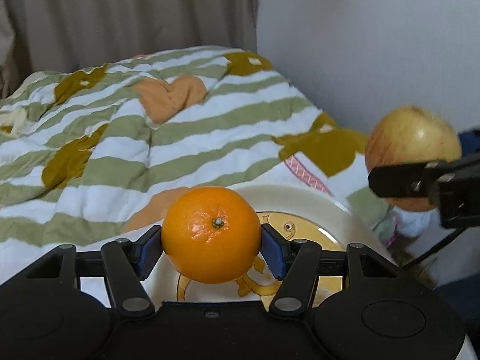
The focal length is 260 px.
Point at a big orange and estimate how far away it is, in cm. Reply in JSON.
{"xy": [211, 229], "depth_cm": 12.5}
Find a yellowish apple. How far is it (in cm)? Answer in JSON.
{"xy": [411, 134], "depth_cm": 11.1}
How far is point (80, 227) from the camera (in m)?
0.424
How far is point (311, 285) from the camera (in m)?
0.071
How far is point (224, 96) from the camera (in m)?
0.743
